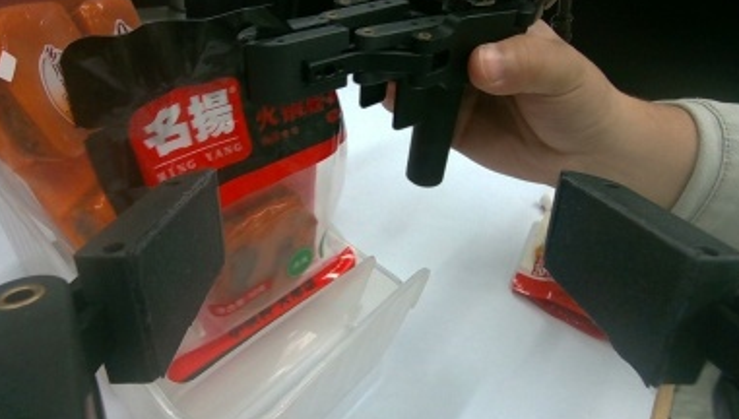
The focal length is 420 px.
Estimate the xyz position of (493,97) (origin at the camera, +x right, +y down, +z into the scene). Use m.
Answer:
(0.069, -0.062, 0.235)

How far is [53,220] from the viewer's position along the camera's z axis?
6.76 inches

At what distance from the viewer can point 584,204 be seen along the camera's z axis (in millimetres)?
77

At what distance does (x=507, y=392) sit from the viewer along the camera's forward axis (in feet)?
0.859

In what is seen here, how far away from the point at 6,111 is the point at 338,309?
0.579 feet

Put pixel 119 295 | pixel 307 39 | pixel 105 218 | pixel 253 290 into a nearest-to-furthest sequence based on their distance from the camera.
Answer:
pixel 119 295, pixel 307 39, pixel 105 218, pixel 253 290

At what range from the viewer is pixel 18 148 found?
15.6 centimetres

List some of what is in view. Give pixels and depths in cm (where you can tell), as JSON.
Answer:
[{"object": "black-and-red snack packet", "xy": [208, 138], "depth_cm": 15.2}, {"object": "clear plastic box", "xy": [315, 359]}]

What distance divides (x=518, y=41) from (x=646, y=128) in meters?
0.100

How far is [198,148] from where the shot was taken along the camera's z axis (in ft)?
0.493

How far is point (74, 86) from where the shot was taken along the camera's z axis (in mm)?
115

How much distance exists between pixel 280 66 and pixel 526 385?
241mm

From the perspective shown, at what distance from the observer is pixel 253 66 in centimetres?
14.6

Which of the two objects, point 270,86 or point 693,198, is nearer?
point 270,86

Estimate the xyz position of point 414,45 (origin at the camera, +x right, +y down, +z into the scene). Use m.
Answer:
(0.017, -0.063, 0.162)

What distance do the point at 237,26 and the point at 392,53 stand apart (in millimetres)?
57

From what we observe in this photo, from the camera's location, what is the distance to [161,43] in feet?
0.412

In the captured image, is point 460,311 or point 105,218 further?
point 460,311
